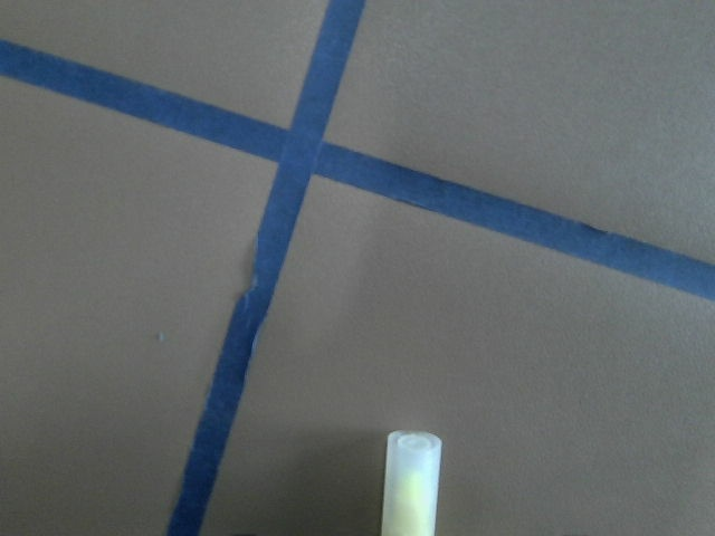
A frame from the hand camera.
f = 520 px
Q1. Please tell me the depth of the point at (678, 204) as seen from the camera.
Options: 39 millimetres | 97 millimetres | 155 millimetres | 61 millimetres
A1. 155 millimetres

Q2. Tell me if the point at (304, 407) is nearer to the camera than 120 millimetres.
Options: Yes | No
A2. No

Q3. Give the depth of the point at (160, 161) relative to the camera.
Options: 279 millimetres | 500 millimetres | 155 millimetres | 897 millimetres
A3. 155 millimetres

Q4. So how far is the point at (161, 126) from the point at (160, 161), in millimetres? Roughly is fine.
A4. 10 millimetres.

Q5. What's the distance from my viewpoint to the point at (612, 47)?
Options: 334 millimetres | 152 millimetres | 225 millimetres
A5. 152 millimetres

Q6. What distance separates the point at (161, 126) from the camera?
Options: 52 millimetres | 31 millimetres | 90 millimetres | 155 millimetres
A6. 155 millimetres

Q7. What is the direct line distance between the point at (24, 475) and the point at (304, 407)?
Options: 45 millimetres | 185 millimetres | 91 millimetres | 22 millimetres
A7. 91 millimetres

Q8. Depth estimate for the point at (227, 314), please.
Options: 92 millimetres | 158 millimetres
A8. 158 millimetres

